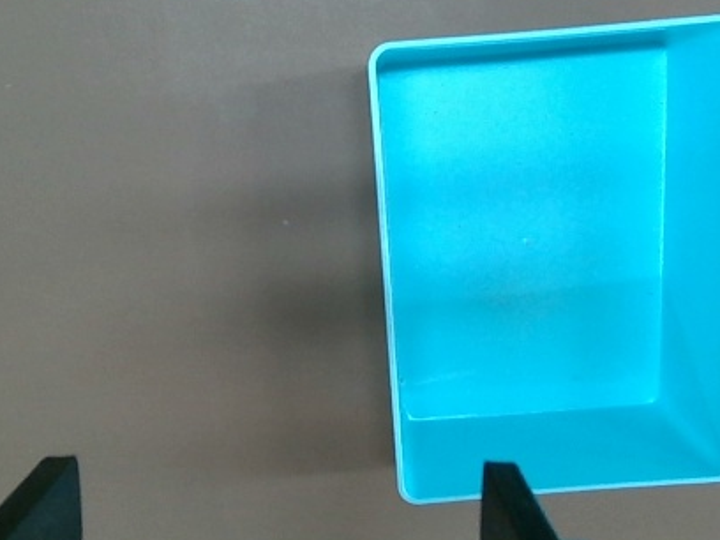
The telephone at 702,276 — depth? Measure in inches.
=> I can't tell, because I don't see any telephone.
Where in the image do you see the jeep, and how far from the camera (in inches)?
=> I don't see the jeep anywhere in the frame.
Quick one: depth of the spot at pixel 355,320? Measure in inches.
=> Its depth is about 22.3 in.
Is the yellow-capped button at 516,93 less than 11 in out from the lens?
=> I don't see any yellow-capped button in this image.
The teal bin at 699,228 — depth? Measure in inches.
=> The camera is 19.6 in from the teal bin at 699,228.
